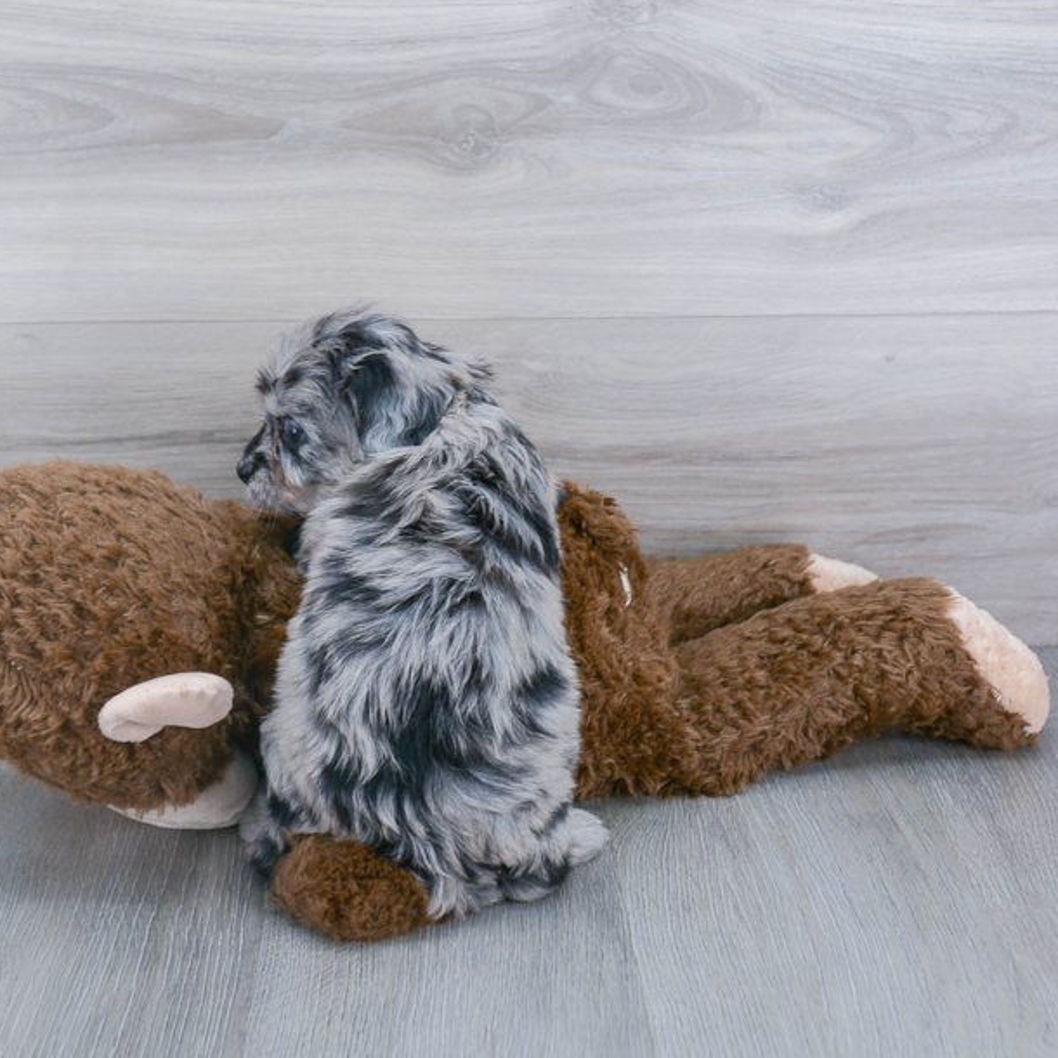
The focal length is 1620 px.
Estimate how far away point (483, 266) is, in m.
0.88
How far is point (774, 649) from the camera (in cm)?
83.4
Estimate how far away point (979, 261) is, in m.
0.89
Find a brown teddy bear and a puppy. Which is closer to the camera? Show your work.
Brown teddy bear: pixel (228, 600), depth ≈ 76.2 cm
Puppy: pixel (415, 623), depth ≈ 69.2 cm
Comparison: 69.2 < 76.2
Closer to the camera: puppy
